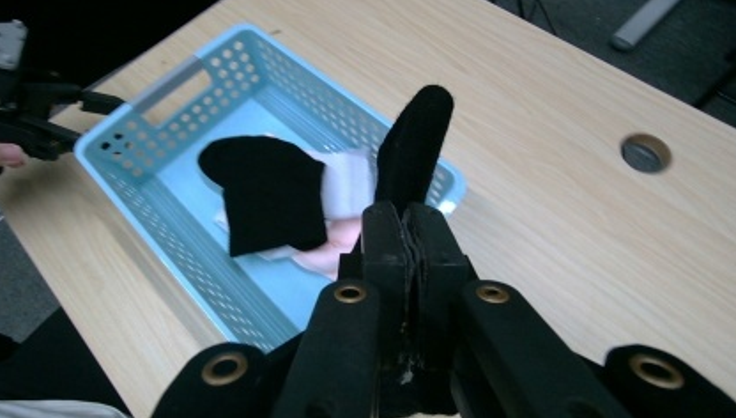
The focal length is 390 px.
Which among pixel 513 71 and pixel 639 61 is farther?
pixel 639 61

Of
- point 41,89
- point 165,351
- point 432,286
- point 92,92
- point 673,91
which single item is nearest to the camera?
point 432,286

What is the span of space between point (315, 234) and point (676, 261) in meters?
0.326

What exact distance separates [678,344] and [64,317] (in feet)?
2.116

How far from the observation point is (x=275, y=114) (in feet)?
1.455

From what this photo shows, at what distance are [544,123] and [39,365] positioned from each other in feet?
2.028

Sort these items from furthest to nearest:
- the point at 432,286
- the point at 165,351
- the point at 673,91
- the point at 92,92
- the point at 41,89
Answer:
1. the point at 673,91
2. the point at 92,92
3. the point at 41,89
4. the point at 165,351
5. the point at 432,286

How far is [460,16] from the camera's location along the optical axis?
1.605 feet

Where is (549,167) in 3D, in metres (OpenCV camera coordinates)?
(0.186, -0.043, 0.394)

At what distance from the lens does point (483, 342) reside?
61 millimetres

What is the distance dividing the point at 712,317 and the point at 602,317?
89mm

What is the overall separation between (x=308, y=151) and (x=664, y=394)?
0.380 meters

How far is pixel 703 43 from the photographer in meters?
1.247

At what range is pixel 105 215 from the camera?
40.6cm

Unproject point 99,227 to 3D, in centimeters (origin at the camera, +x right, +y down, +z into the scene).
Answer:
(-28.2, 2.0, 40.0)

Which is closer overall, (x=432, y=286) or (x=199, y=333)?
(x=432, y=286)

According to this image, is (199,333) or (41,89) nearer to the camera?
(199,333)

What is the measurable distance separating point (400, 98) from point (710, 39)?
1407 mm

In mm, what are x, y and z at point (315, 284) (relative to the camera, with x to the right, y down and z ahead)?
(-49, 70, 358)

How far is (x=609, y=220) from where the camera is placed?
0.367 m

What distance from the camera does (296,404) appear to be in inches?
1.87

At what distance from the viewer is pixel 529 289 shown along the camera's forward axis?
0.345 metres

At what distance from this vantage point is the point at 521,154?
0.402 m
